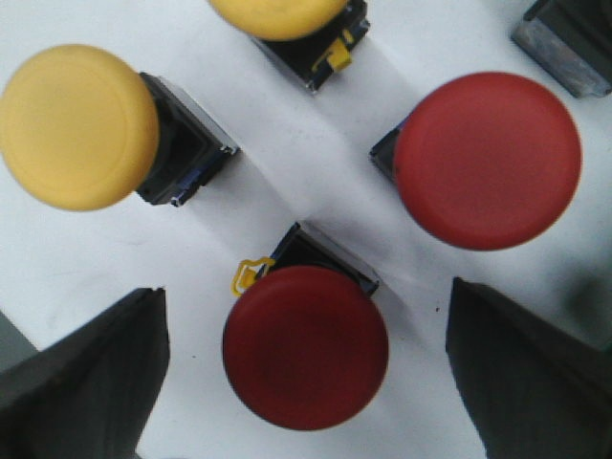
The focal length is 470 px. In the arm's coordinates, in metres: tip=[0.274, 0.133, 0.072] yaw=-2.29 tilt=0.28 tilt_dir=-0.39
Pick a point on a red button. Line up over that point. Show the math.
Red button: pixel (488, 164)
Where the gripper would land: (305, 344)
Gap right in the image: about 0.038 m
Gap up in the image: about 0.046 m
Image right, in the arm's axes = (cos(yaw), sin(yaw)) = (cos(-2.29), sin(-2.29)) = (-0.659, -0.752)
Image up, in the arm's axes = (-sin(yaw), cos(yaw)) = (0.752, -0.659)
Move = gap right * image right + gap up * image up = 0.038 * (-0.659, -0.752) + 0.046 * (0.752, -0.659) = (0.010, -0.059) m
Goal = tip + move = (0.274, 0.133) + (0.010, -0.059) = (0.284, 0.074) m
Distance to move = sqrt(0.010^2 + (-0.059)^2) = 0.060 m
Lined up already (within 0.02 m)? 0.060 >= 0.02, so no
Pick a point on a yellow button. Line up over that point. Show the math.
Yellow button: pixel (79, 128)
Where the gripper would land: (305, 344)
Gap right in the image: about -0.052 m
Gap up in the image: about 0.050 m
Image right, in the arm's axes = (cos(yaw), sin(yaw)) = (cos(-2.29), sin(-2.29)) = (-0.659, -0.752)
Image up, in the arm's axes = (-sin(yaw), cos(yaw)) = (0.752, -0.659)
Move = gap right * image right + gap up * image up = -0.052 * (-0.659, -0.752) + 0.050 * (0.752, -0.659) = (0.072, 0.006) m
Goal = tip + move = (0.274, 0.133) + (0.072, 0.006) = (0.346, 0.139) m
Distance to move = sqrt(0.072^2 + 0.006^2) = 0.072 m
Lined up already (within 0.02 m)? 0.072 >= 0.02, so no
